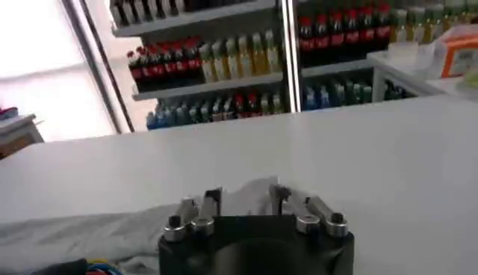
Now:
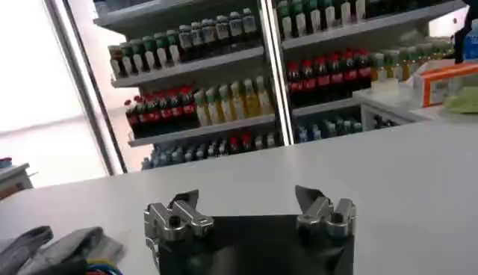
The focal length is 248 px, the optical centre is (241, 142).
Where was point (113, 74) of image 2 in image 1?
[114, 21]
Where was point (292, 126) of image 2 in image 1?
[300, 87]
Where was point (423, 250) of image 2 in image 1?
[419, 235]
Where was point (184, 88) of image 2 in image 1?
[189, 41]
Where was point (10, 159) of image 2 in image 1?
[15, 109]
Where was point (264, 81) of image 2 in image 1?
[273, 36]
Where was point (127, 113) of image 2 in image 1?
[130, 65]
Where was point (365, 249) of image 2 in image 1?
[364, 229]
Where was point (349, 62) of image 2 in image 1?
[367, 19]
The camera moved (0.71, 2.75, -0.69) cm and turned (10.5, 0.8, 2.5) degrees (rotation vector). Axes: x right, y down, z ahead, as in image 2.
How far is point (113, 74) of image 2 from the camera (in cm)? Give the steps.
Same point in image 1: (114, 21)
Lens distortion: small
Corrected for the turn = (114, 21) rotated by (-10.5, -0.8, -2.5) degrees = (114, 78)
Parallax in y = 78 - 74 = 4 px, too small to triangulate
Depth ≈ 143.3 cm
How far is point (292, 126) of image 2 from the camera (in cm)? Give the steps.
Same point in image 1: (300, 87)
Lens distortion: small
Corrected for the turn = (300, 87) rotated by (-10.5, -0.8, -2.5) degrees = (294, 131)
Parallax in y = 131 - 126 = 5 px, too small to triangulate
Depth ≈ 126.4 cm
